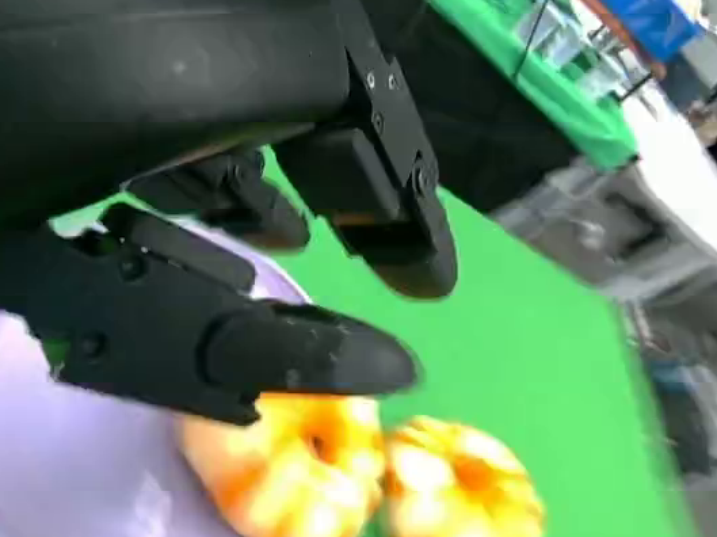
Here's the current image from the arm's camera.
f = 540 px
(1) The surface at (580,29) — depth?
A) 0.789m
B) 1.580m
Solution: A
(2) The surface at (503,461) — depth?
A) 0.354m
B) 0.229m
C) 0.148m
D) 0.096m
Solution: A
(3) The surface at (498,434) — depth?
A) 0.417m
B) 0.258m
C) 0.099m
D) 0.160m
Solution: A
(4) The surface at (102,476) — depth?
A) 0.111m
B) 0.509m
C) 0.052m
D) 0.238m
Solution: D
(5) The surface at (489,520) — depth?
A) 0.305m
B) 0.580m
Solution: A
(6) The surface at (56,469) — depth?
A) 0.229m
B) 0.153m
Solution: A
